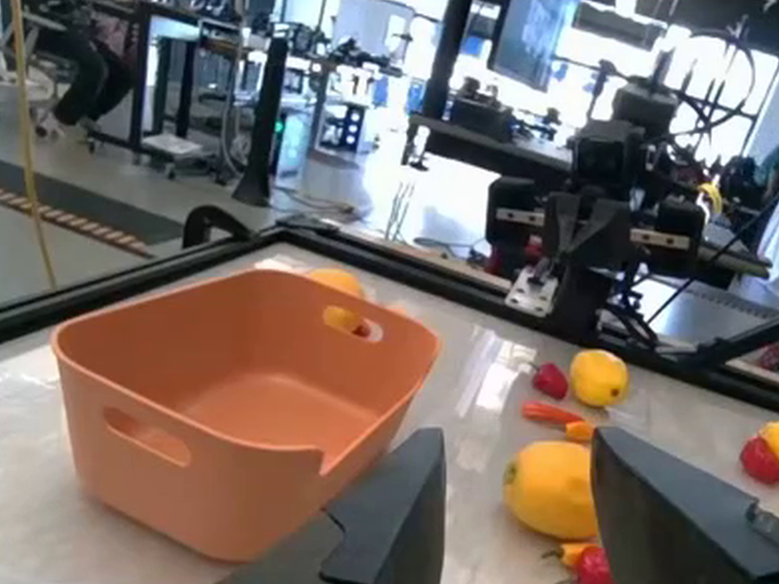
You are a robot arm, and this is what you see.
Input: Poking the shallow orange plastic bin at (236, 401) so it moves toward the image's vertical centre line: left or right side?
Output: left
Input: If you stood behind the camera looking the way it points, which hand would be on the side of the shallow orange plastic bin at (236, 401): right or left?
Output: left
